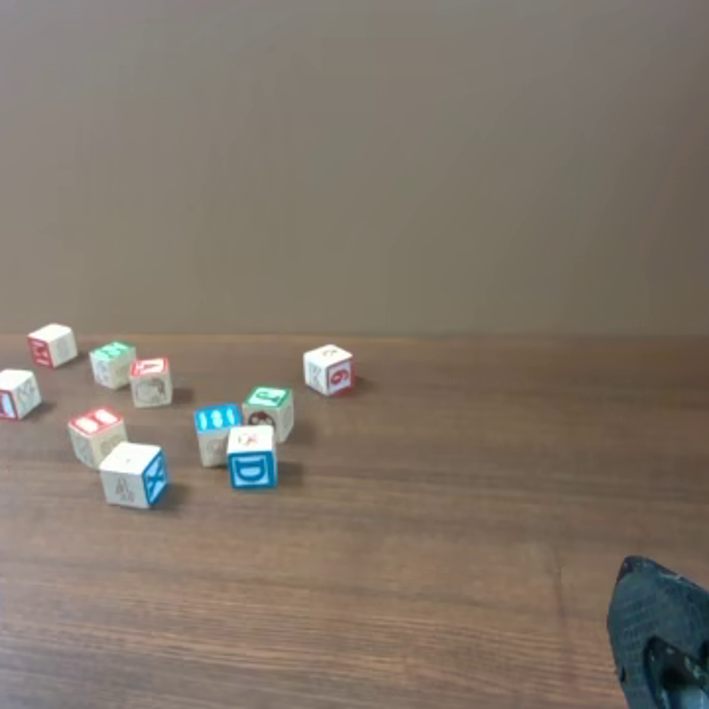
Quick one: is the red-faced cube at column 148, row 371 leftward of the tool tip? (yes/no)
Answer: Yes
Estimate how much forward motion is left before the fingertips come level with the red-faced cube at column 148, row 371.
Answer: 39.3 cm
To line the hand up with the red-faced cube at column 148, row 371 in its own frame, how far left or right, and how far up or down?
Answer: Left by 12.8 cm / down by 15.8 cm
